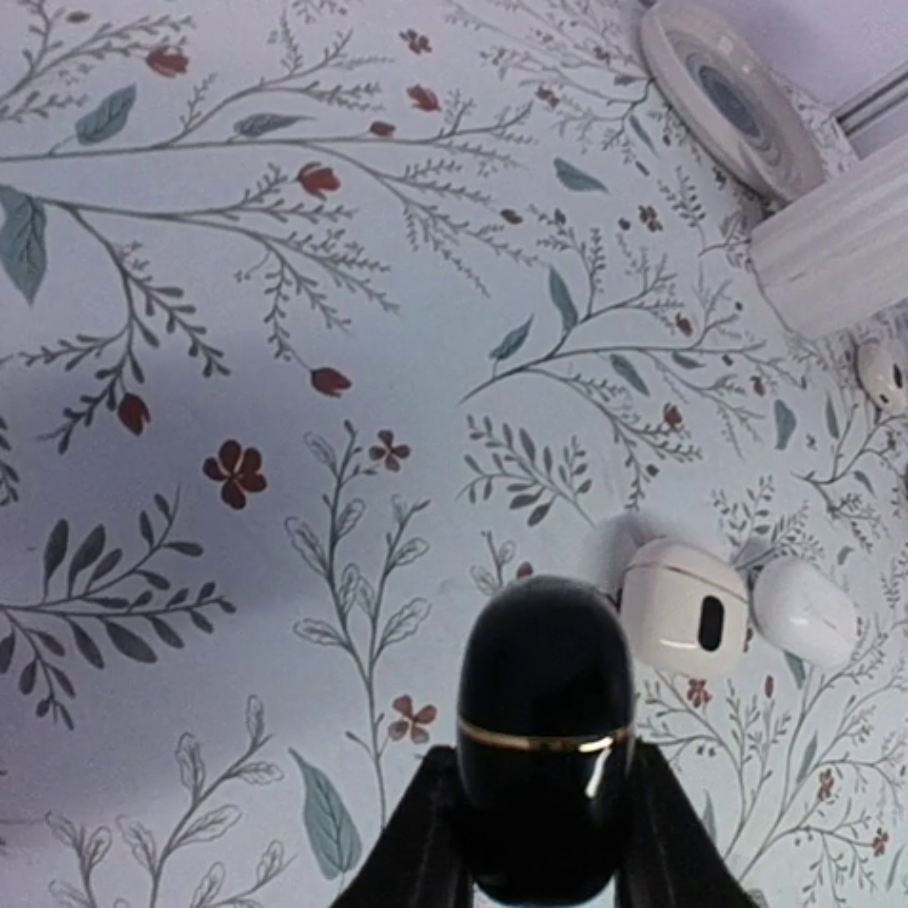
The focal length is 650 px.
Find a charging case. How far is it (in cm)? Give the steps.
Location: (684, 608)
Opposite edges: (670, 671), (697, 550)
Size in the image = √((697 − 670)² + (671 − 550)²) = 124 px
True size ≈ 4.2 cm
Depth = focal length × true size / size in the image = 650 × 4.2 / 124 = 22.0 cm
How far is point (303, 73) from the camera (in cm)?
20.7
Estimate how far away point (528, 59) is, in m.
0.296
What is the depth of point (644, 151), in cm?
33.0
